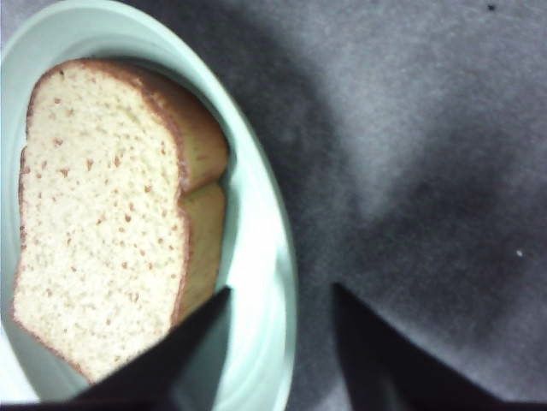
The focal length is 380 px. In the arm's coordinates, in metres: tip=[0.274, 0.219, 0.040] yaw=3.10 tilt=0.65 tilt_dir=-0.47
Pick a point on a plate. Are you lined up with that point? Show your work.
Plate: at (267, 258)
Spot straight below the gripper: (304, 286)
Offset right in the picture ~ -0.012 m
Offset up in the picture ~ 0.008 m
Picture right, in the arm's axes = (cos(yaw), sin(yaw)) = (cos(3.10), sin(3.10)) = (-0.999, 0.042)
Picture up, in the arm's axes = (-sin(yaw), cos(yaw)) = (-0.042, -0.999)
Move = offset right * picture right + offset up * picture up = -0.012 * (-0.999, 0.042) + 0.008 * (-0.042, -0.999) = (0.012, -0.008) m
New position = tip + move = (0.274, 0.219) + (0.012, -0.008) = (0.286, 0.211) m
Distance to move = sqrt(0.012**2 + (-0.008)**2) = 0.014 m
Lined up (within 0.02 m)? 0.014 < 0.02, so yes
